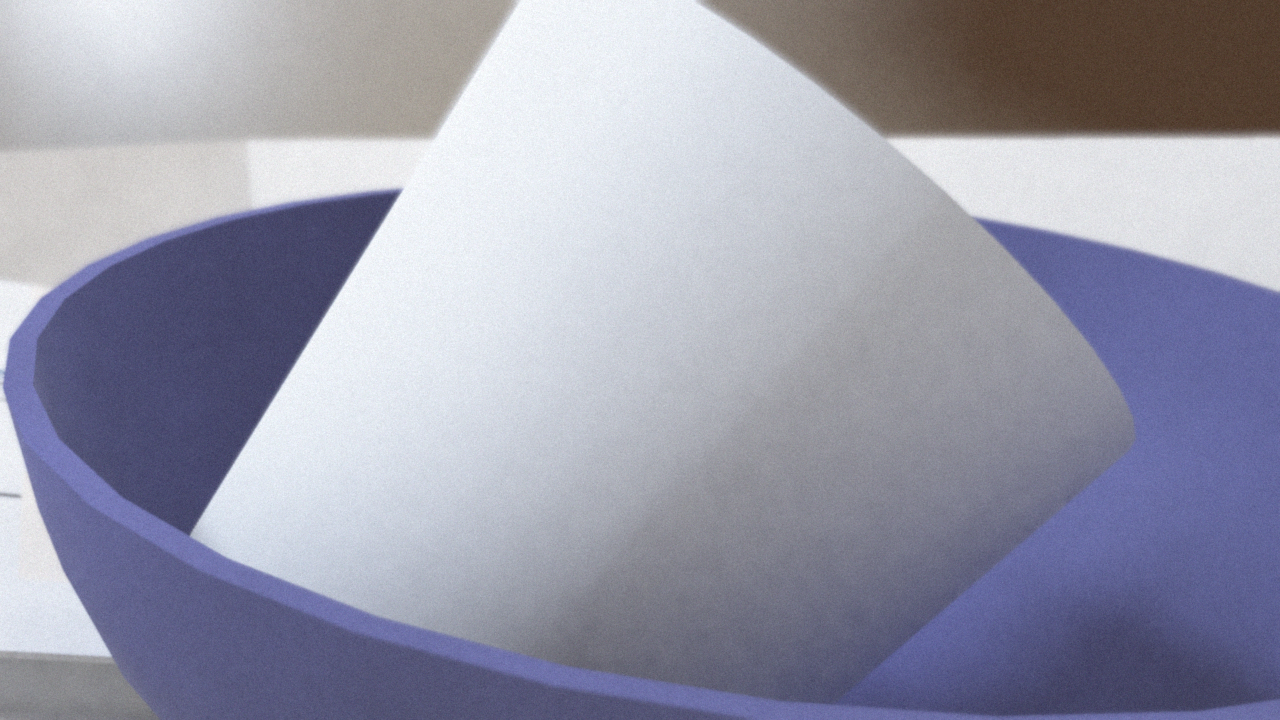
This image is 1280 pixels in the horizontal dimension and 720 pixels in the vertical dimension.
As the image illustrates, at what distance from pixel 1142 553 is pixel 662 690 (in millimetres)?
155

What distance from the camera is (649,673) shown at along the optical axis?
142 mm

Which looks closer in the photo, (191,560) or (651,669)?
(191,560)

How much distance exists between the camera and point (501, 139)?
14.9 cm

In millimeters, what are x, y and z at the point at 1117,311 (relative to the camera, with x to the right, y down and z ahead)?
(83, -8, 258)

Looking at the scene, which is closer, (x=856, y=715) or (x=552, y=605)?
(x=856, y=715)

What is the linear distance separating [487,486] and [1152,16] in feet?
13.99

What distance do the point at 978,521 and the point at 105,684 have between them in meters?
0.12

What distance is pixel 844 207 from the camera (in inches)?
5.27

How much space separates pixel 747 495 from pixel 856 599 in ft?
0.06

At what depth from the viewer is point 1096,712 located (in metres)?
0.22

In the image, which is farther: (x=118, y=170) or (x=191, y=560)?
(x=118, y=170)

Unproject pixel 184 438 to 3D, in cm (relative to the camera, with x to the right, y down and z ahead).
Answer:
(-6.6, 1.1, 21.4)

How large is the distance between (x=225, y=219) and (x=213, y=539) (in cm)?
8.7

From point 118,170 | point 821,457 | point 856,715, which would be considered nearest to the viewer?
point 856,715

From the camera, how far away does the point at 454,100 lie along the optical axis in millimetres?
3611

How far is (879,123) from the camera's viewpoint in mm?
3897

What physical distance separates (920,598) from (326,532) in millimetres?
61

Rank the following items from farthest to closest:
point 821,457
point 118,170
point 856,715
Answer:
point 118,170, point 821,457, point 856,715

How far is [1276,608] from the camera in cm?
21.5

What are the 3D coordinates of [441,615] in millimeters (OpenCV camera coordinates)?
(-19, 24, 140)

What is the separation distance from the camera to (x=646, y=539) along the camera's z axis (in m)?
0.14

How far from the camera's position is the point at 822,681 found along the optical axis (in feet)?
0.51
